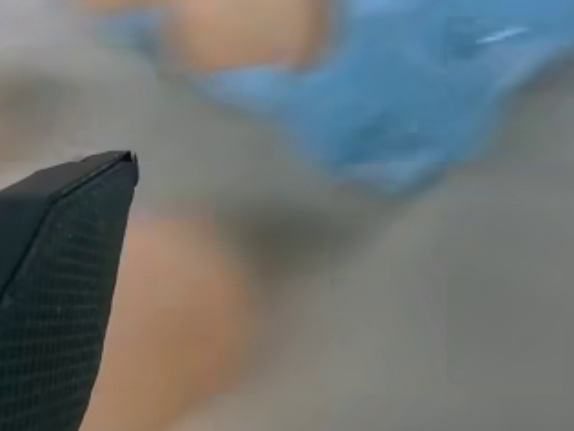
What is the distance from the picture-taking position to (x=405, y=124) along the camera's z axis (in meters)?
0.171

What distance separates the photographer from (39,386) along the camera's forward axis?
0.236 ft

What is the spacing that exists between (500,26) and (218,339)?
113mm

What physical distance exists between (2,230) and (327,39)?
0.120m

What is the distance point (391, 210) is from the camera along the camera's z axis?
6.73 inches

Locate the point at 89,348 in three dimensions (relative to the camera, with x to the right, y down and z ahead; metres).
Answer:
(-0.022, 0.015, 0.086)

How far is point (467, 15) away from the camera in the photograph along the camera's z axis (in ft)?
0.609

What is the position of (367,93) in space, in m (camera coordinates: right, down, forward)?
(0.020, -0.029, 0.170)

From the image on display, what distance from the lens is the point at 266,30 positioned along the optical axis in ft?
0.583

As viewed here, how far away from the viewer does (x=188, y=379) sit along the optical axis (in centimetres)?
13.2

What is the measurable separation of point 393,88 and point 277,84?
0.093ft

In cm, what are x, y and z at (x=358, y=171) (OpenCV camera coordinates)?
(1.7, -1.1, 17.0)

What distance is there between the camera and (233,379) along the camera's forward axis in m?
0.137

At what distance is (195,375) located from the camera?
13.3 cm

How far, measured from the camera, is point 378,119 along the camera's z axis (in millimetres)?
170

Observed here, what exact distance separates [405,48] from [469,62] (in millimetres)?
17

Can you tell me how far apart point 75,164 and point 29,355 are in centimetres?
3.0
